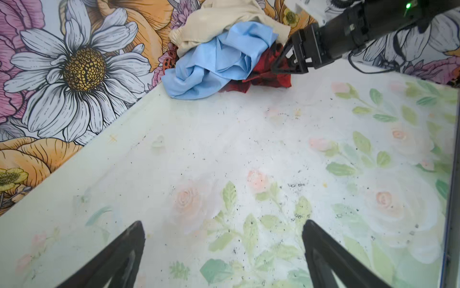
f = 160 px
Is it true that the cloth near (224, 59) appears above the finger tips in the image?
yes
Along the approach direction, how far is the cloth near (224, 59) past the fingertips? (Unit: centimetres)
36.9
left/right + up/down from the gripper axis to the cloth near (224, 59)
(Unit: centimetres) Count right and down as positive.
0.4, -7.3
